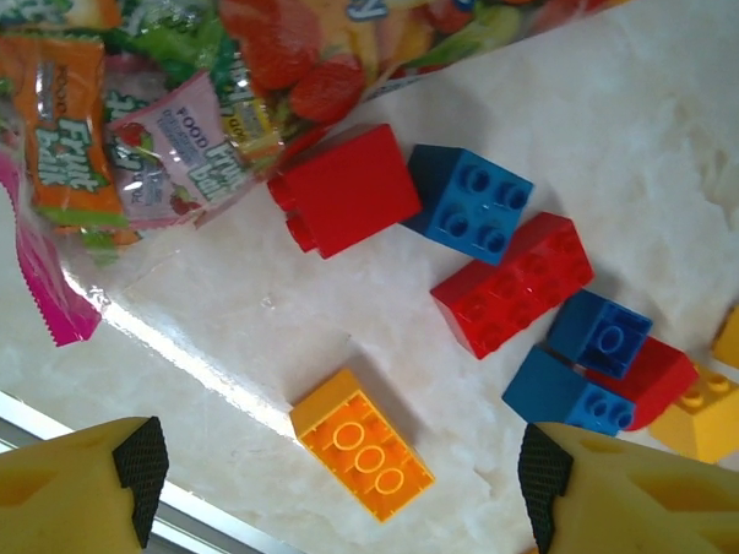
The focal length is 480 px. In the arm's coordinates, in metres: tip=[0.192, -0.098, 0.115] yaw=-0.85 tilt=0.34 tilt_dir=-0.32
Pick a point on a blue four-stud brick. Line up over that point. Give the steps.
Blue four-stud brick: pixel (476, 202)
Spot straight below the gripper: (263, 282)
Gap right in the image ≈ 0.067 m
Gap up in the image ≈ 0.034 m
Image right, in the arm's axes = (cos(yaw), sin(yaw)) = (cos(-0.85), sin(-0.85)) = (0.660, -0.751)
Image up, in the arm's axes = (-sin(yaw), cos(yaw)) = (0.751, 0.660)
Move = gap right * image right + gap up * image up = 0.067 * (0.660, -0.751) + 0.034 * (0.751, 0.660) = (0.070, -0.028) m
Goal = tip + move = (0.192, -0.098) + (0.070, -0.028) = (0.262, -0.126) m
Distance to move = sqrt(0.070^2 + (-0.028)^2) = 0.075 m
Lined up already (within 0.02 m)? 0.075 >= 0.02, so no
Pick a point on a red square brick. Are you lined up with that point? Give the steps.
Red square brick: pixel (344, 188)
Spot straight below the gripper: (263, 282)
Gap right in the image ≈ 0.023 m
Gap up in the image ≈ 0.040 m
Image right, in the arm's axes = (cos(yaw), sin(yaw)) = (cos(-0.85), sin(-0.85)) = (0.660, -0.751)
Image up, in the arm's axes = (-sin(yaw), cos(yaw)) = (0.751, 0.660)
Move = gap right * image right + gap up * image up = 0.023 * (0.660, -0.751) + 0.040 * (0.751, 0.660) = (0.045, 0.009) m
Goal = tip + move = (0.192, -0.098) + (0.045, 0.009) = (0.237, -0.089) m
Distance to move = sqrt(0.045^2 + 0.009^2) = 0.046 m
Lined up (within 0.02 m)? 0.046 >= 0.02, so no
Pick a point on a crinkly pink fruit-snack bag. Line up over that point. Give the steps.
Crinkly pink fruit-snack bag: pixel (139, 117)
Spot straight below the gripper: (263, 282)
Gap right in the image ≈ -0.036 m
Gap up in the image ≈ 0.061 m
Image right, in the arm's axes = (cos(yaw), sin(yaw)) = (cos(-0.85), sin(-0.85)) = (0.660, -0.751)
Image up, in the arm's axes = (-sin(yaw), cos(yaw)) = (0.751, 0.660)
Move = gap right * image right + gap up * image up = -0.036 * (0.660, -0.751) + 0.061 * (0.751, 0.660) = (0.022, 0.067) m
Goal = tip + move = (0.192, -0.098) + (0.022, 0.067) = (0.214, -0.031) m
Distance to move = sqrt(0.022^2 + 0.067^2) = 0.071 m
Lined up already (within 0.02 m)? 0.071 >= 0.02, so no
